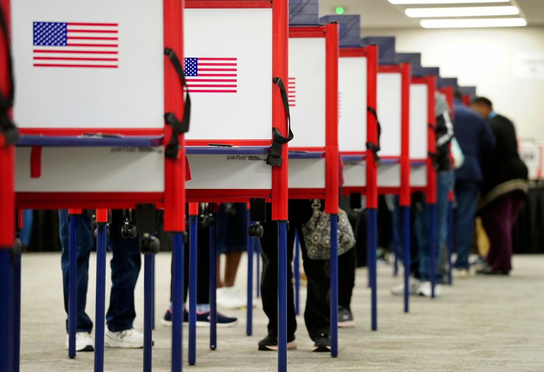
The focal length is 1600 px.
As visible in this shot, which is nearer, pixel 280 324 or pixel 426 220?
pixel 280 324

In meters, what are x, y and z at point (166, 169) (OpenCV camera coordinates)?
(-0.28, -0.04, 4.27)

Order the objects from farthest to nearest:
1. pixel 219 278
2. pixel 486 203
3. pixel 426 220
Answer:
pixel 486 203 → pixel 426 220 → pixel 219 278

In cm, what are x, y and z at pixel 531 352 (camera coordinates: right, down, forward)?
(121, 78, 748)

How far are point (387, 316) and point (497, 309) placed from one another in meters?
1.09

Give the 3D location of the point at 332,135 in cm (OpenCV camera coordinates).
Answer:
(27, -23, 716)

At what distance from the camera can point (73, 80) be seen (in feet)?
14.1

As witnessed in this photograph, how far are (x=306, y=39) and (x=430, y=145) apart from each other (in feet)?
14.8

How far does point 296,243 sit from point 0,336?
20.8ft

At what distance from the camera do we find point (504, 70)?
82.0 feet

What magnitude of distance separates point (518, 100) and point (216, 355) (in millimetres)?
18202

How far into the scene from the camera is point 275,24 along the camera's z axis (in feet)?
18.7

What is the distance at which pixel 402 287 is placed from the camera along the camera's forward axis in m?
12.6

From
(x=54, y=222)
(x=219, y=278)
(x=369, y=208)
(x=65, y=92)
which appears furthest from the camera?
(x=54, y=222)

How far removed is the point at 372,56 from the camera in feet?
28.2

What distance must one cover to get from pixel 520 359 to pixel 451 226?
23.5 feet

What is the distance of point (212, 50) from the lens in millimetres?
5734

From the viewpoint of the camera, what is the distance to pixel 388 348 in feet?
24.9

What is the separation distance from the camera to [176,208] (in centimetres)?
426

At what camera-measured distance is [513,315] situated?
1016 cm

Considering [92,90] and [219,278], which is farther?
[219,278]

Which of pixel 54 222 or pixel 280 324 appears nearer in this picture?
pixel 280 324

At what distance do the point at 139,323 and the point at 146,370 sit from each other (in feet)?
12.3
